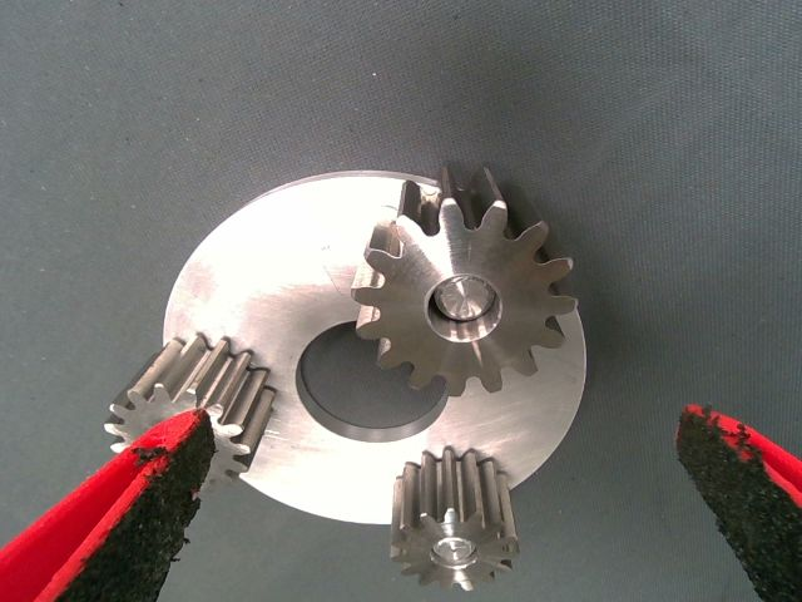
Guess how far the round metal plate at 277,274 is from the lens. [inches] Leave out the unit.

5.3

